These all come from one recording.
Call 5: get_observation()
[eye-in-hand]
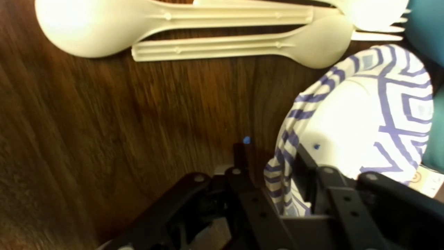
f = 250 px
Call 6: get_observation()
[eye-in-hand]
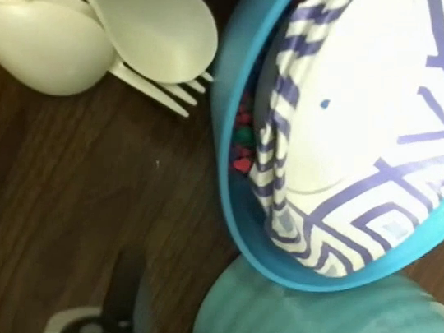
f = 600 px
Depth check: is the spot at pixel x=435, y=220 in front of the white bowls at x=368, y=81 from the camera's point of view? No
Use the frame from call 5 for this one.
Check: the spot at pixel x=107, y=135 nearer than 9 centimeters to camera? No
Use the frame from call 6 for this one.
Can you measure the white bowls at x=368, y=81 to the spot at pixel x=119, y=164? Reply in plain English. roughly 11.7 centimeters
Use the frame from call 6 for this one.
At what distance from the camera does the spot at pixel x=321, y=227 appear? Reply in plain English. That's 27.6 centimeters.
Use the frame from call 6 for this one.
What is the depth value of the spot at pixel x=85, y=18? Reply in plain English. It's about 22.0 centimeters away.
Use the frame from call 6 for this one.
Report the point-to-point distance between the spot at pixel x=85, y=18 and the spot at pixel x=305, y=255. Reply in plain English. It's about 13.7 centimeters.
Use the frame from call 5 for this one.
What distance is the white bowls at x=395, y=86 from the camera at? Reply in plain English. Around 18.4 centimeters.
